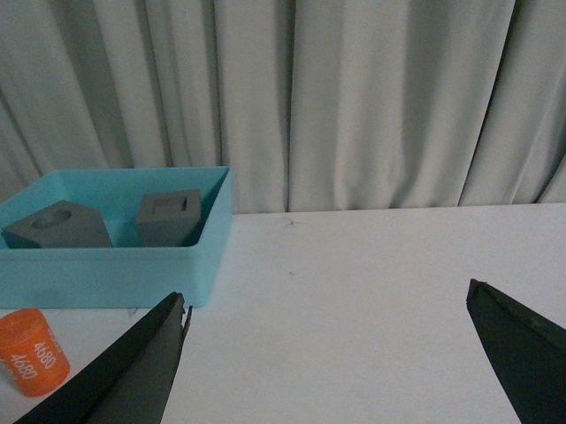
From the look of it, the spot at pixel x=513, y=139 is 57cm from the camera.
The depth at the spot at pixel x=81, y=134 is 56cm.
Relative to the camera, the spot at pixel x=417, y=405 sits at a depth of 34cm.
Of the spot at pixel x=442, y=92 and the spot at pixel x=240, y=331, the camera is closer to the spot at pixel x=240, y=331.
Relative to the camera, the spot at pixel x=513, y=109 sits at a depth of 54cm.
